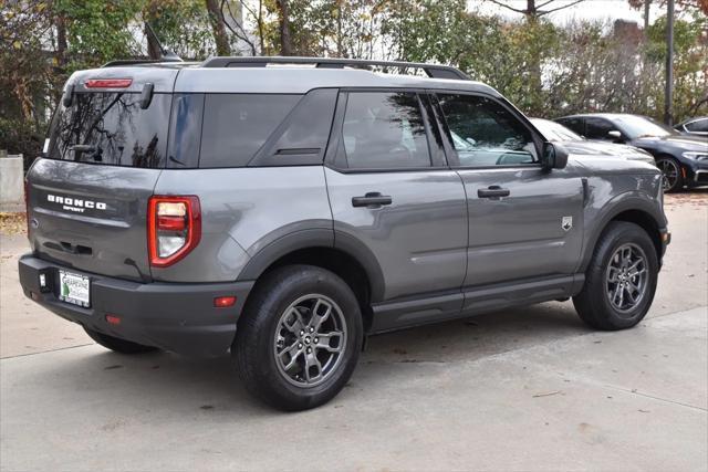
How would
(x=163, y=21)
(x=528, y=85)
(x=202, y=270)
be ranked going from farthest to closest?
(x=528, y=85) → (x=163, y=21) → (x=202, y=270)

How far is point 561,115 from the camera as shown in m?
21.7

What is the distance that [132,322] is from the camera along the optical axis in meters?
4.29

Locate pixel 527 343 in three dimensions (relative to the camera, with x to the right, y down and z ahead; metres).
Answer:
(1.21, 0.75, 6.11)

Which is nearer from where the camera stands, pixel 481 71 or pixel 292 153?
pixel 292 153

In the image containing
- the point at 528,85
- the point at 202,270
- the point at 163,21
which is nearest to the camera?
the point at 202,270

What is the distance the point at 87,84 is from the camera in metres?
4.84

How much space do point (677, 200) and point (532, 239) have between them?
414 inches

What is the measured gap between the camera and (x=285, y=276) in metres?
4.56

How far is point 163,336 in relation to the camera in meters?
4.29

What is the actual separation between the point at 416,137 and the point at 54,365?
2.69m

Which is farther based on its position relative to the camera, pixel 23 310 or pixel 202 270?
pixel 23 310

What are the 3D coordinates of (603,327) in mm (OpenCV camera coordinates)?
(1815, 668, 6340)

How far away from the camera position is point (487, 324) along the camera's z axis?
261 inches

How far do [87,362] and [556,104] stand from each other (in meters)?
17.8

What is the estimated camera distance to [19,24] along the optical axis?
12.9 m

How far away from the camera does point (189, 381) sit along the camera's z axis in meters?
5.21

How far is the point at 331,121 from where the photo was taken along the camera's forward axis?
4.83 metres

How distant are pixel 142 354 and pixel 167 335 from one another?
1561 millimetres

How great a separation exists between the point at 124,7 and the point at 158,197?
1227cm

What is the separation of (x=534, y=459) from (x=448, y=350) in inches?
74.3

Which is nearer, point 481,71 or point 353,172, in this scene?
point 353,172

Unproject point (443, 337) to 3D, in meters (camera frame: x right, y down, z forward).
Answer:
(0.64, 0.73, 6.23)
